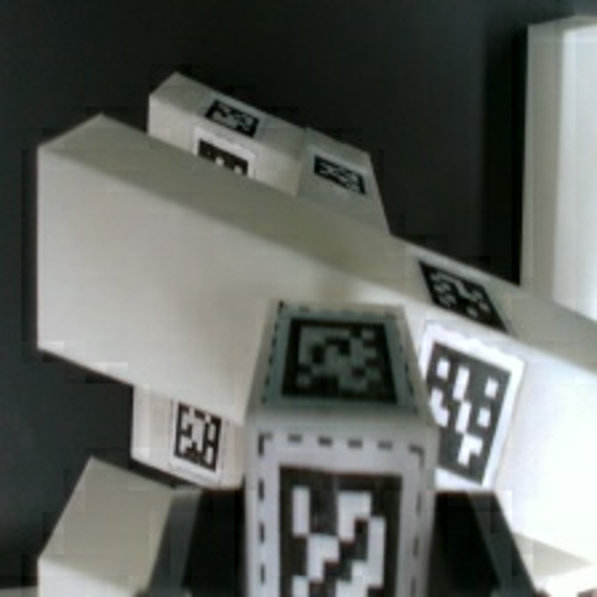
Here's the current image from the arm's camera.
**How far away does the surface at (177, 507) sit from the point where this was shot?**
about 2.9 inches

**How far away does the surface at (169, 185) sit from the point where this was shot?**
about 4.1 inches

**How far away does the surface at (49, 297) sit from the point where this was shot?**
about 4.1 inches

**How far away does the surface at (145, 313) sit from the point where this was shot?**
about 4.1 inches

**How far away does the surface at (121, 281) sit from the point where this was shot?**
about 4.1 inches

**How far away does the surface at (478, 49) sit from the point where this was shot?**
about 7.2 inches

